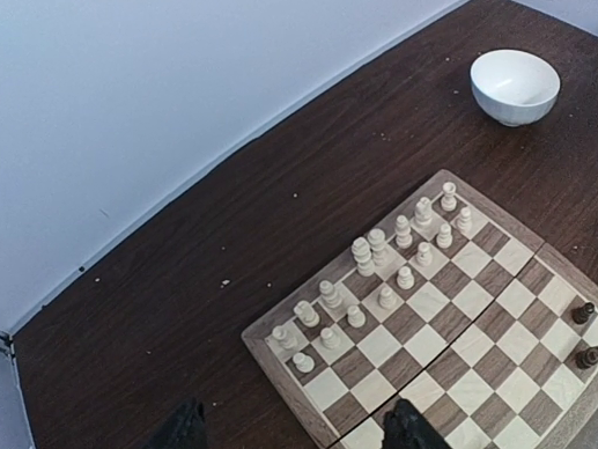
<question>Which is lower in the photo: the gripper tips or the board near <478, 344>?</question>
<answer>The gripper tips.</answer>
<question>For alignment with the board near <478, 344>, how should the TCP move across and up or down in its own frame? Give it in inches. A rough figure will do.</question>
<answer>Right 6 in; down 6 in.</answer>
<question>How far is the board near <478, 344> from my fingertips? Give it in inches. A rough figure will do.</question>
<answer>11 in.</answer>
